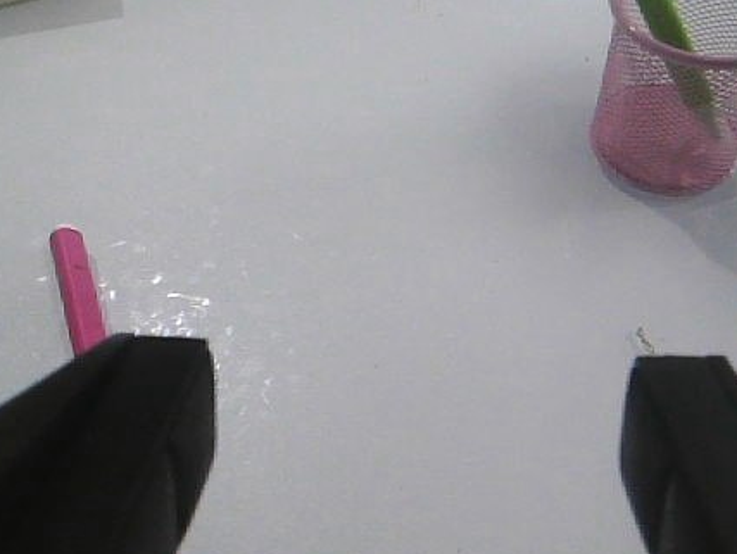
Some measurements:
1. The spot at pixel [594, 425] to the spot at pixel [499, 444], how far?
(A) 10 cm (B) 6 cm (C) 4 cm
(C) 4 cm
2. Which is the closer of the two, the spot at pixel [144, 454] or the spot at pixel [378, 349]?
(A) the spot at pixel [144, 454] (B) the spot at pixel [378, 349]
(A) the spot at pixel [144, 454]
3. Taking depth into account, what's the distance between the spot at pixel [703, 240] and the spot at pixel [144, 454]?
(A) 39 cm (B) 61 cm (C) 24 cm (D) 15 cm
(A) 39 cm
4. Camera distance of the spot at pixel [501, 444]?
(A) 20 cm (B) 136 cm (C) 37 cm (D) 71 cm
(C) 37 cm
